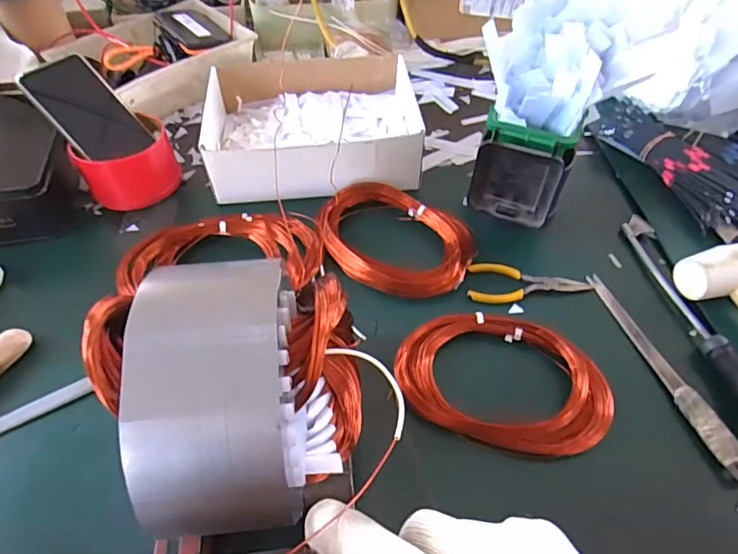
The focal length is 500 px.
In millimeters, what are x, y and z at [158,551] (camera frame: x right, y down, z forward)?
(-141, 183, 334)

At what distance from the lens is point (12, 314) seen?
50.8cm

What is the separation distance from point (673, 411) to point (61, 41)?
2.929 ft

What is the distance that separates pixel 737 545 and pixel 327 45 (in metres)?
0.753

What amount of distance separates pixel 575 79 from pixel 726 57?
0.942ft

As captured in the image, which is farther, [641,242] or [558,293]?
[641,242]

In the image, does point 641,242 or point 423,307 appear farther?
point 641,242

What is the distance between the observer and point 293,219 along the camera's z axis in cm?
53.6

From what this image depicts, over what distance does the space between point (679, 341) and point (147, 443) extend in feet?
1.554

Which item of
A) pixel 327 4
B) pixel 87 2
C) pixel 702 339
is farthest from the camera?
pixel 87 2

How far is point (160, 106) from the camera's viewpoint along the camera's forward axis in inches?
27.23

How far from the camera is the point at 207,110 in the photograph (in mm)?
582

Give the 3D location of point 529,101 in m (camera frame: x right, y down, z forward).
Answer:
(0.146, -0.160, 0.457)

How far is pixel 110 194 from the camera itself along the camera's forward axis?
1.870 feet

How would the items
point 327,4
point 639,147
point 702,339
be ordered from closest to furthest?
point 702,339 → point 639,147 → point 327,4

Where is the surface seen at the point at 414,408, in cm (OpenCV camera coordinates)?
(3.8, 11.1, 42.2)

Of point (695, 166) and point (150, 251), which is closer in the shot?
point (150, 251)

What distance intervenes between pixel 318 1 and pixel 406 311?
53.9 centimetres

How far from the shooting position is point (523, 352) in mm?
467

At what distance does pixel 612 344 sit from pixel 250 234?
36.8 centimetres

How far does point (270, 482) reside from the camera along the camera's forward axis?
0.232 meters

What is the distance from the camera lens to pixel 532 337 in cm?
45.1

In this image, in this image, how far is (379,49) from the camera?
30.07 inches
